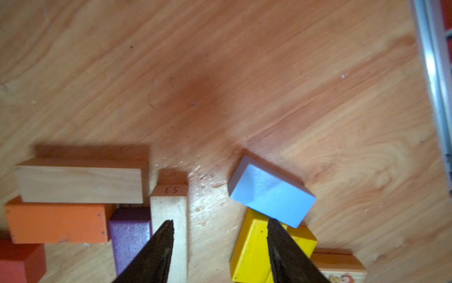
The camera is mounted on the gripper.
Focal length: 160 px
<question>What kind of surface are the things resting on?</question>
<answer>A brown wood-grain surface</answer>
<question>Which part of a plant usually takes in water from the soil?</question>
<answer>The roots</answer>
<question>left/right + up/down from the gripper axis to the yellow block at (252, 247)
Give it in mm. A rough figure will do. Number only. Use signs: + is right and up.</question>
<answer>23, -40</answer>
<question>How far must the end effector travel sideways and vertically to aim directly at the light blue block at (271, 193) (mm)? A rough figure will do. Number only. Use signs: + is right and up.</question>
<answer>35, 3</answer>
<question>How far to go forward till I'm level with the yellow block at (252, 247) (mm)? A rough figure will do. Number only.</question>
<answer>13</answer>
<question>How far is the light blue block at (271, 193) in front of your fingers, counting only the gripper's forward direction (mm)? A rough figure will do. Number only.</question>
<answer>24</answer>
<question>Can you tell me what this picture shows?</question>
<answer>Two dark gripper fingers reach in from the bottom edge among colorful rectangular blocks lying on a wood-grain surface.</answer>
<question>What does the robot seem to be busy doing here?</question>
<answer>Handling or arranging colored blocks</answer>
